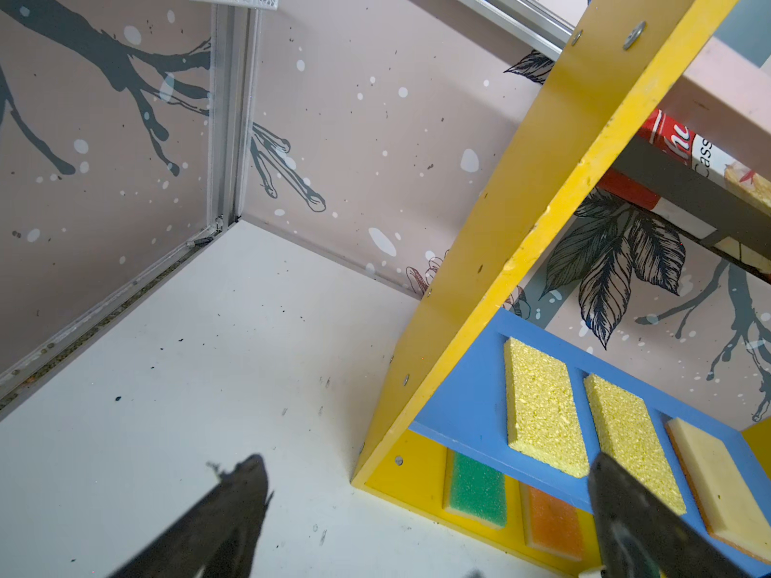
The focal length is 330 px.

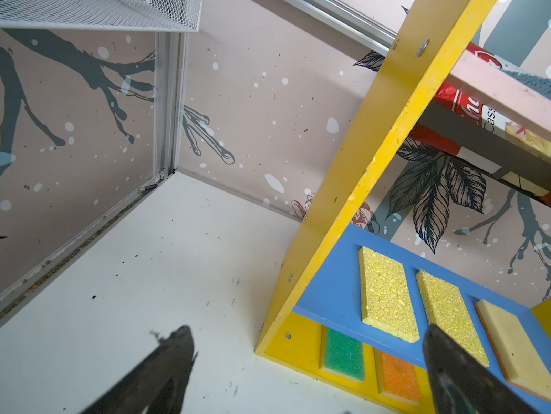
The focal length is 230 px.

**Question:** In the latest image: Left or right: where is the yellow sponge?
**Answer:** Right.

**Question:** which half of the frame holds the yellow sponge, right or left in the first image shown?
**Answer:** Right.

